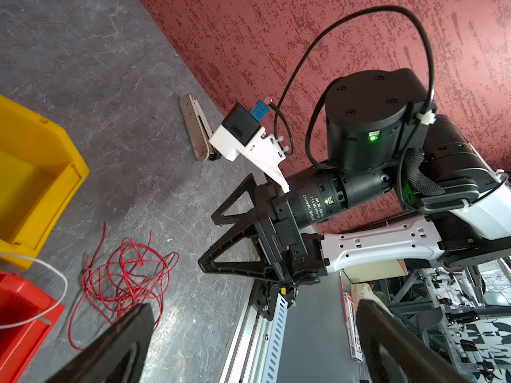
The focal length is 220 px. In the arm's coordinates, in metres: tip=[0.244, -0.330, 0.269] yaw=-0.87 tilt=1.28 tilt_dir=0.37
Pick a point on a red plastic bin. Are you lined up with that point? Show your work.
Red plastic bin: at (11, 301)
Going straight down, the gripper lands at: (78, 346)
Gap right in the image ≈ -0.073 m
Gap up in the image ≈ 0.024 m
Image right, in the arm's axes = (cos(yaw), sin(yaw)) = (cos(-0.87), sin(-0.87)) = (0.645, -0.764)
Image up, in the arm's axes = (-sin(yaw), cos(yaw)) = (0.764, 0.645)
Move = gap right × image right + gap up × image up = -0.073 × (0.645, -0.764) + 0.024 × (0.764, 0.645) = (-0.029, 0.071) m
New position = tip + move = (0.244, -0.330) + (-0.029, 0.071) = (0.215, -0.259) m
Distance to move = √((-0.029)² + 0.071²) = 0.077 m
Lined up (within 0.02 m)? 0.077 ≥ 0.02, so no
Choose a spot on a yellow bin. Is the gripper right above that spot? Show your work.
Yellow bin: at (19, 170)
Going straight down, the gripper lands at: (78, 346)
Gap right in the image ≈ -0.128 m
Gap up in the image ≈ 0.151 m
Image right, in the arm's axes = (cos(yaw), sin(yaw)) = (cos(-0.87), sin(-0.87)) = (0.645, -0.764)
Image up, in the arm's axes = (-sin(yaw), cos(yaw)) = (0.764, 0.645)
Move = gap right × image right + gap up × image up = -0.128 × (0.645, -0.764) + 0.151 × (0.764, 0.645) = (0.033, 0.195) m
New position = tip + move = (0.244, -0.330) + (0.033, 0.195) = (0.277, -0.135) m
Distance to move = √(0.033² + 0.195²) = 0.198 m
Lined up (within 0.02 m)? 0.198 ≥ 0.02, so no
